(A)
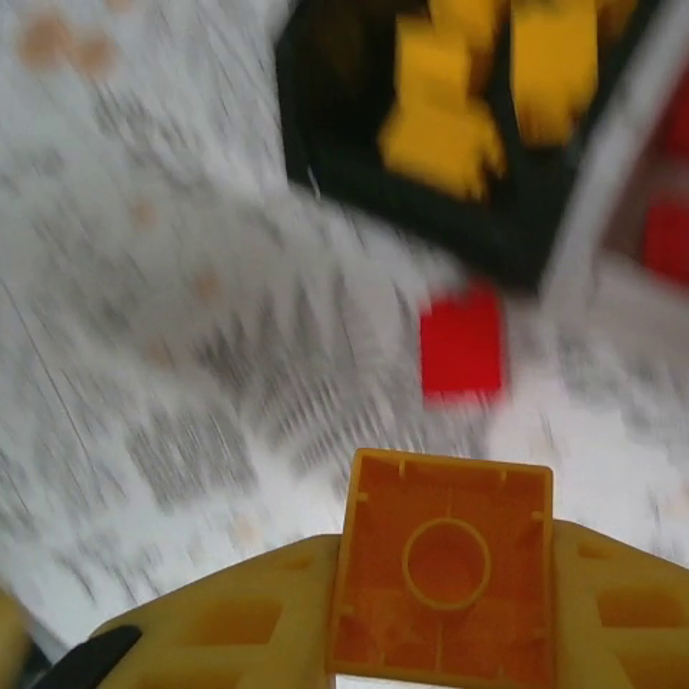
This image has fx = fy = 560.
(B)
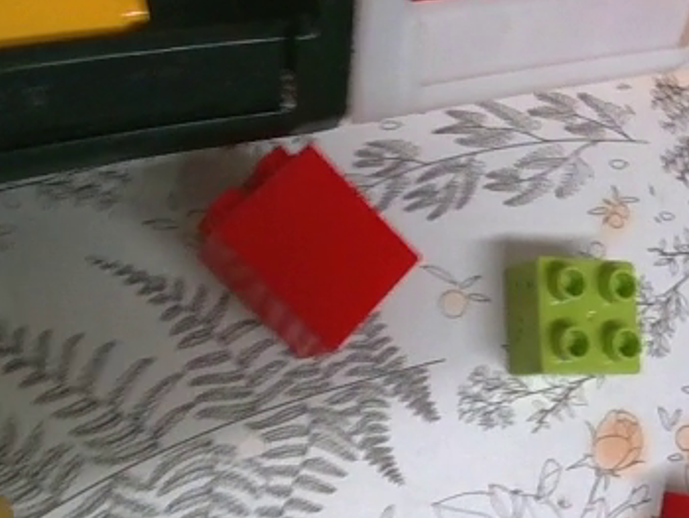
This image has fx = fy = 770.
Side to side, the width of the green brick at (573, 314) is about 3.6 cm.
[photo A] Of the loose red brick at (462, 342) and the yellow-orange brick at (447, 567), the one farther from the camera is the loose red brick.
